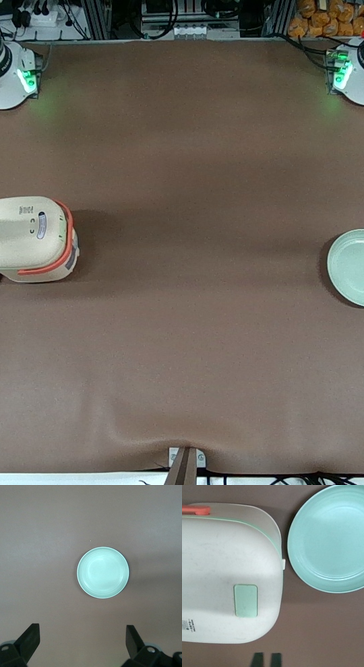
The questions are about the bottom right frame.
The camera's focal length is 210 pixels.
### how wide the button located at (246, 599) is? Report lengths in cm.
Around 2.6 centimetres across.

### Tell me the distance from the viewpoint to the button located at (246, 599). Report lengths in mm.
The depth is 237 millimetres.

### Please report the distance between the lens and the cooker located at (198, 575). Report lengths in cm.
Maybe 22.1 centimetres.

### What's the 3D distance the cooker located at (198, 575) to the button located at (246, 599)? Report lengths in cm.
I'd say 5.7 centimetres.

